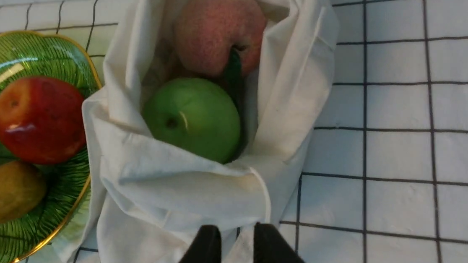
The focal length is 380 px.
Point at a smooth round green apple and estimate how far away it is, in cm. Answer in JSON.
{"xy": [192, 118], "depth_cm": 27.5}
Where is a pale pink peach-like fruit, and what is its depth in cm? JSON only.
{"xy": [215, 34], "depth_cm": 30.5}
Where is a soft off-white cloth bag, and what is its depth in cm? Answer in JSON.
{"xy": [182, 193], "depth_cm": 25.3}
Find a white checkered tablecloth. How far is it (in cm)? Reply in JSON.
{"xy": [399, 155], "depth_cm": 30.2}
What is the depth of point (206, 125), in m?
0.277
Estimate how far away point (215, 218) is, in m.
0.268
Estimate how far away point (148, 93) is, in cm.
30.0
